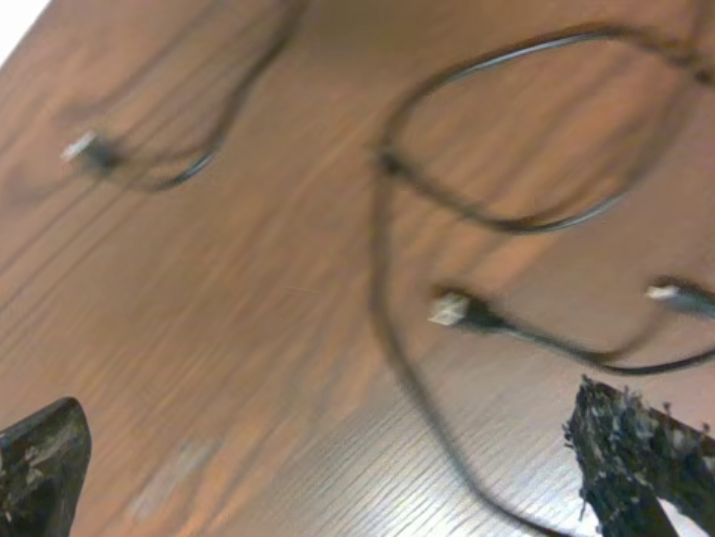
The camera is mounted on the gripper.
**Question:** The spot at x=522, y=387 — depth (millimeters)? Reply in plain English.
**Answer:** The camera is separated from the spot at x=522, y=387 by 281 millimeters.

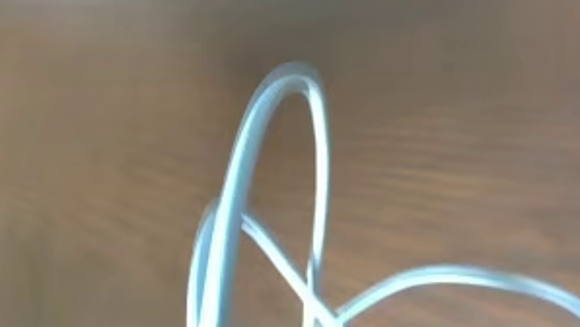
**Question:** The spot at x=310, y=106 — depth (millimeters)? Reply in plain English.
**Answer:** The camera is separated from the spot at x=310, y=106 by 387 millimeters.

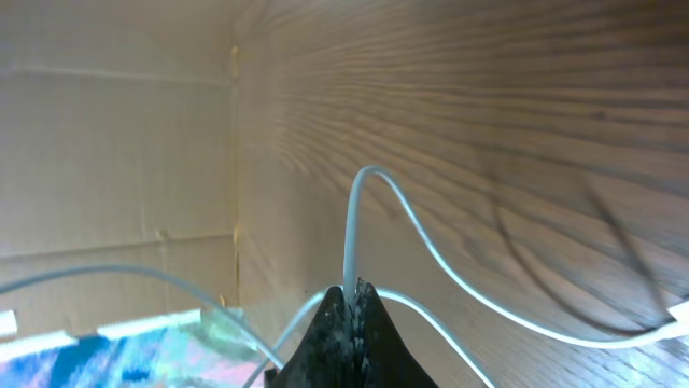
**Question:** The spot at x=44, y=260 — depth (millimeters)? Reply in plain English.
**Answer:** The camera is separated from the spot at x=44, y=260 by 765 millimeters.

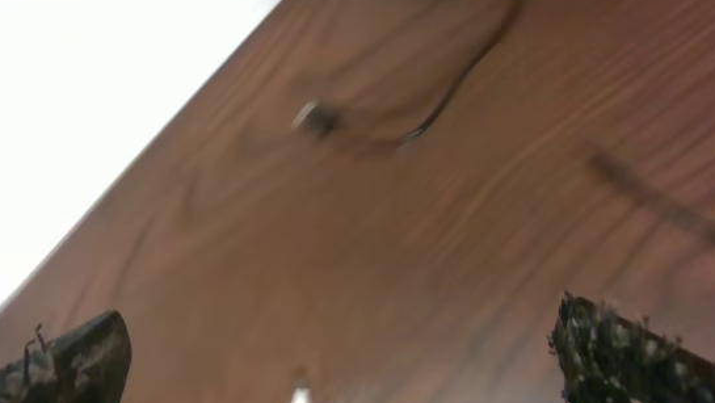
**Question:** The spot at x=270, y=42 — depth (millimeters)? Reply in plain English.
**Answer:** The camera is separated from the spot at x=270, y=42 by 373 millimeters.

